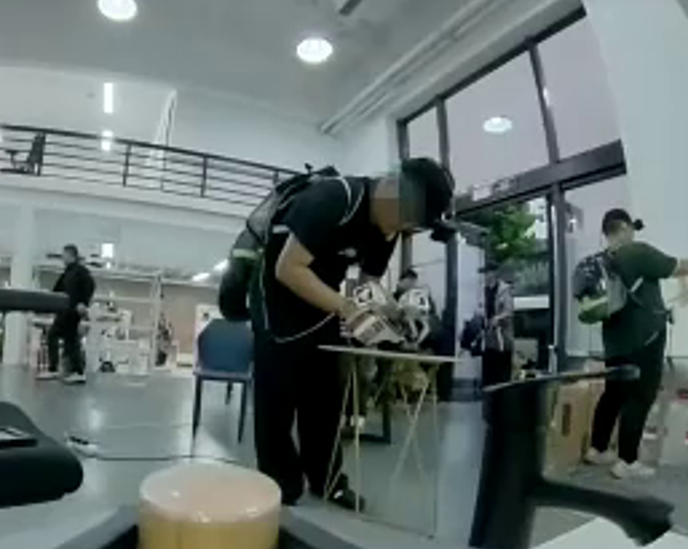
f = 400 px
Estimate how far from the lens the spot at (459, 429) is. -> ~3.52 meters
Which one's further back, the spot at (333, 202) or the spot at (287, 145)? -> the spot at (287, 145)
Which has the larger distance to the camera, the spot at (145, 303) or the spot at (261, 100)? -> the spot at (261, 100)
i need the depth for the spot at (103, 60) -> ~4.83 meters
How far into the scene is the spot at (509, 539), counting from the camera? -> ~0.23 meters
